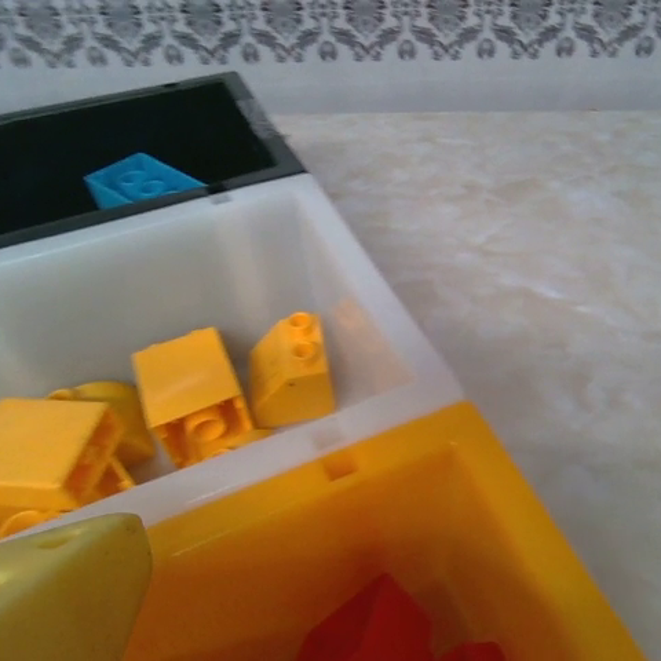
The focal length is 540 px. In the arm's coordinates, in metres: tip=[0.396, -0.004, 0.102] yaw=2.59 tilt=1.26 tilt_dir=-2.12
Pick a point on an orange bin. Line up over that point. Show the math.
Orange bin: at (386, 511)
Going straight down, the gripper lands at: (422, 651)
Error right in the picture ≈ -0.008 m
Error up in the picture ≈ 0.020 m
Picture right, in the arm's axes = (cos(yaw), sin(yaw)) = (cos(2.59), sin(2.59)) = (-0.852, 0.524)
Picture up, in the arm's axes = (-sin(yaw), cos(yaw)) = (-0.524, -0.852)
Move = error right × picture right + error up × picture up = -0.008 × (-0.852, 0.524) + 0.020 × (-0.524, -0.852) = (-0.004, -0.021) m
New position = tip + move = (0.396, -0.004) + (-0.004, -0.021) = (0.392, -0.025) m
Distance to move = √((-0.004)² + (-0.021)²) = 0.021 m
Lined up before the move (within 0.02 m)? 0.021 ≥ 0.02, so no
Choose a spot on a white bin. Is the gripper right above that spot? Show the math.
White bin: at (179, 276)
Going straight down, the gripper lands at: (422, 651)
Error right in the picture ≈ -0.086 m
Error up in the picture ≈ 0.116 m
Picture right, in the arm's axes = (cos(yaw), sin(yaw)) = (cos(2.59), sin(2.59)) = (-0.852, 0.524)
Picture up, in the arm's axes = (-sin(yaw), cos(yaw)) = (-0.524, -0.852)
Move = error right × picture right + error up × picture up = -0.086 × (-0.852, 0.524) + 0.116 × (-0.524, -0.852) = (0.012, -0.144) m
New position = tip + move = (0.396, -0.004) + (0.012, -0.144) = (0.408, -0.148) m
Distance to move = √(0.012² + (-0.144)²) = 0.144 m
Lined up (within 0.02 m)? 0.144 ≥ 0.02, so no
